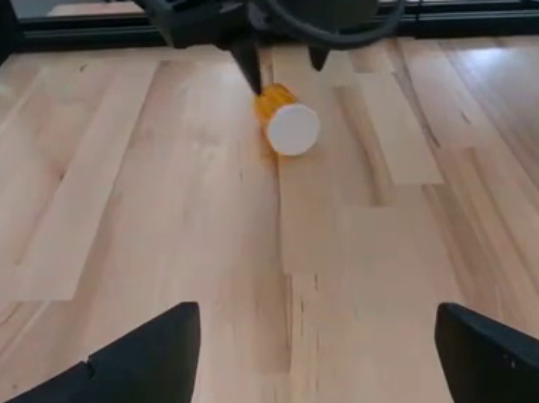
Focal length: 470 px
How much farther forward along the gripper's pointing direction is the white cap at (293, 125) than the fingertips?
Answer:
~30 centimeters
